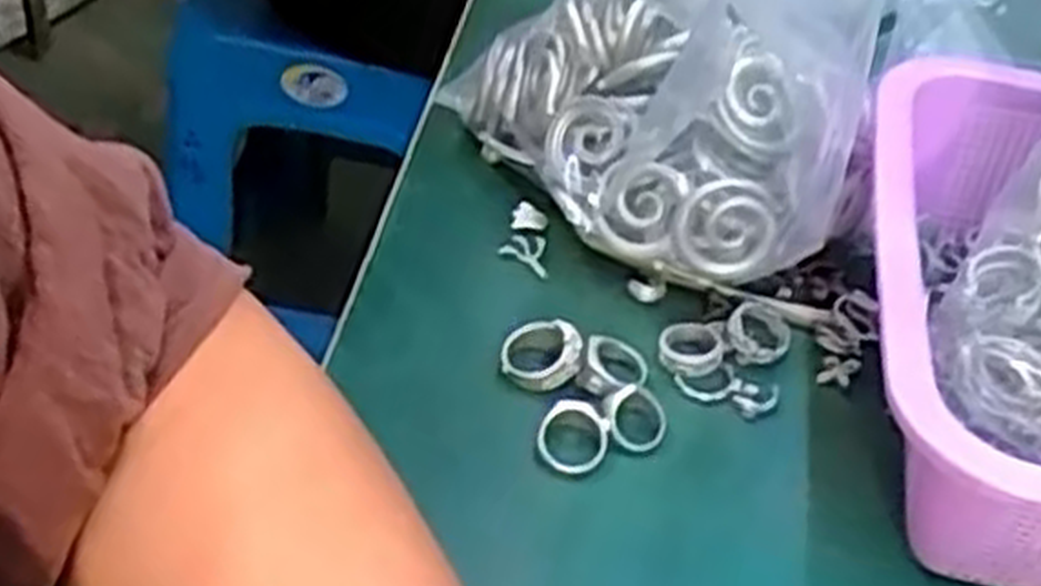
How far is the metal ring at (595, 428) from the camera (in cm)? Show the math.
Opposite edges: (572, 399), (572, 476)
Actual span ~ 2.6 cm
Span in pixels = 476 - 399 = 77 px
Focal length ~ 1200 px
Depth = focal length * actual span / span in pixels = 1200 * 2.6 / 77 = 40.5 cm
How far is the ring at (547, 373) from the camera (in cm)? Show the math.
Opposite edges: (499, 355), (581, 355)
Actual span ~ 2.9 cm
Span in pixels = 581 - 499 = 82 px
Depth = focal length * actual span / span in pixels = 1200 * 2.9 / 82 = 42.4 cm
